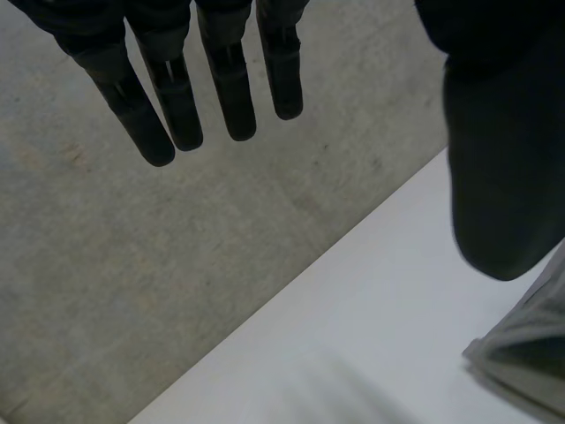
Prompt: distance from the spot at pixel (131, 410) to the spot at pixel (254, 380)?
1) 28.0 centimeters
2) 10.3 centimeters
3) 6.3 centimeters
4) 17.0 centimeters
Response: 1)

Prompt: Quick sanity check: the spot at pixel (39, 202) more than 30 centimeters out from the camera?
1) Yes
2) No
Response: 1)

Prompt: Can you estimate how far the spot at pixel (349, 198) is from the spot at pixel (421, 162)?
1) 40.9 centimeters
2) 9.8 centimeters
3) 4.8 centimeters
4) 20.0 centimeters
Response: 4)

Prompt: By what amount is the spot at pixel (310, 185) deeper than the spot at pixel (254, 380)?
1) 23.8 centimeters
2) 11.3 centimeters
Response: 1)

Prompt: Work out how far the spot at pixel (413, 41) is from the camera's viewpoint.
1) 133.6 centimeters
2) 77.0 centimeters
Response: 2)

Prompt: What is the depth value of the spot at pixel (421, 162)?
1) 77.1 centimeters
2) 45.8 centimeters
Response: 1)

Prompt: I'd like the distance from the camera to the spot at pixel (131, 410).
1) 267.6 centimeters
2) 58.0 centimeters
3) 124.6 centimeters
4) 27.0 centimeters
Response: 2)

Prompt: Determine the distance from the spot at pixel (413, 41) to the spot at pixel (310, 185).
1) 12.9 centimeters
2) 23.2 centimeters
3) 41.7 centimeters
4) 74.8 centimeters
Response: 3)

